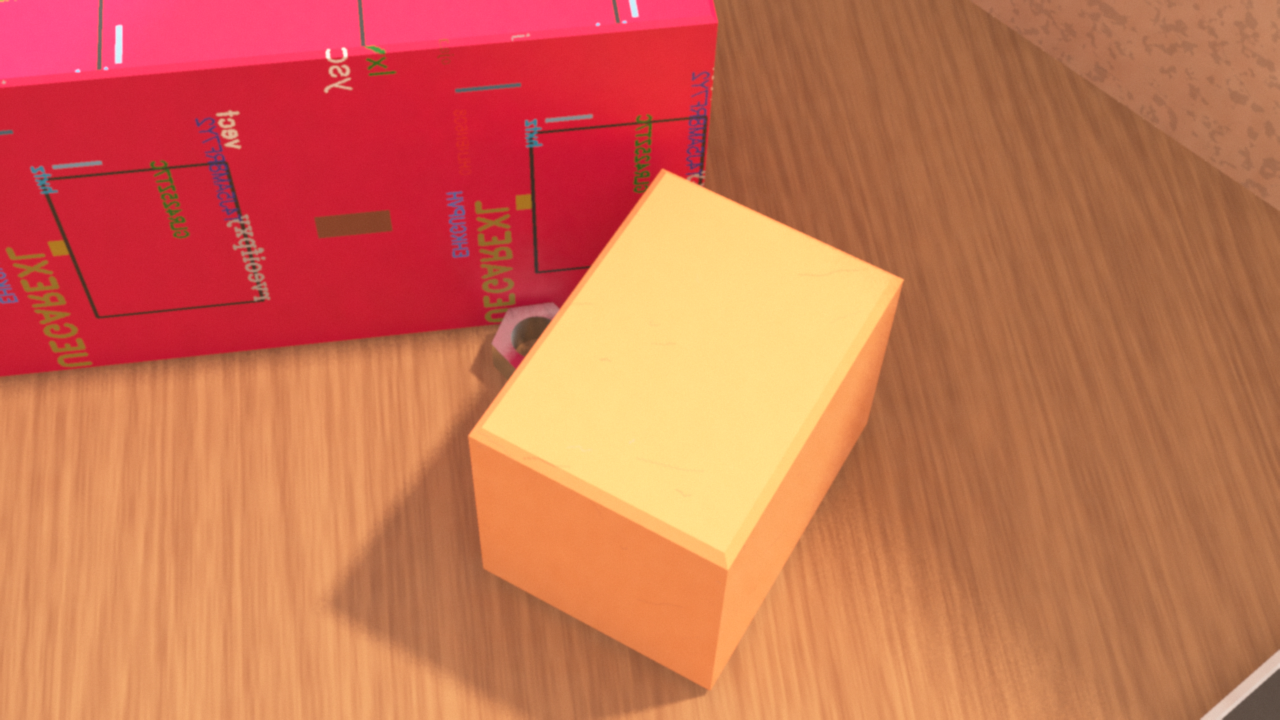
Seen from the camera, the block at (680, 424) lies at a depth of 0.240 meters.
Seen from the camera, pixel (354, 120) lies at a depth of 0.251 meters.
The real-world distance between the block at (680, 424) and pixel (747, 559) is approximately 0.020 meters.
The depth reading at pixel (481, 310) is 0.295 meters.
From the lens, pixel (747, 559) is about 0.241 meters away.
